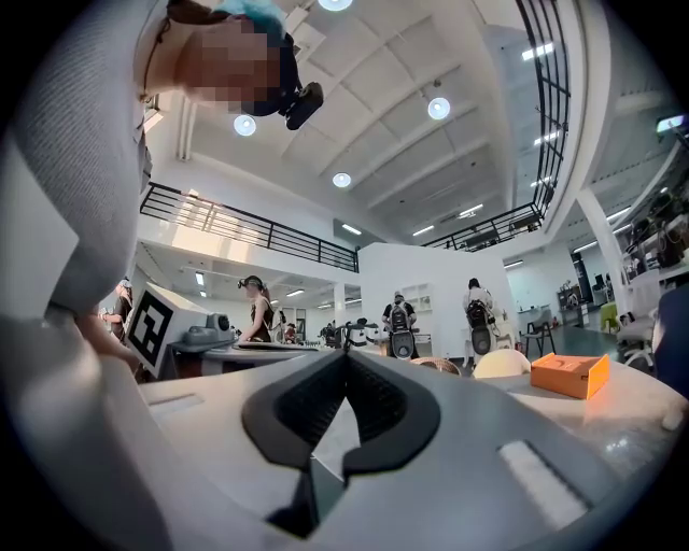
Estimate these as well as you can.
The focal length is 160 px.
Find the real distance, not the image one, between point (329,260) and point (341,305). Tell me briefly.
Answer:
That's roughly 4.8 ft.
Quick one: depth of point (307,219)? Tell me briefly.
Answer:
16.1 ft from the camera.
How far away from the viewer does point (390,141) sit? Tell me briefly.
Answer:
14.0 ft.
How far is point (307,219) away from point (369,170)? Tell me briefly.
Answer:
Roughly 9.4 ft in a straight line.
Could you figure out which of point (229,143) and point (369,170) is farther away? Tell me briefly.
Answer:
Point (369,170) is more distant.
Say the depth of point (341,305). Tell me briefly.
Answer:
I'd estimate 15.3 ft.
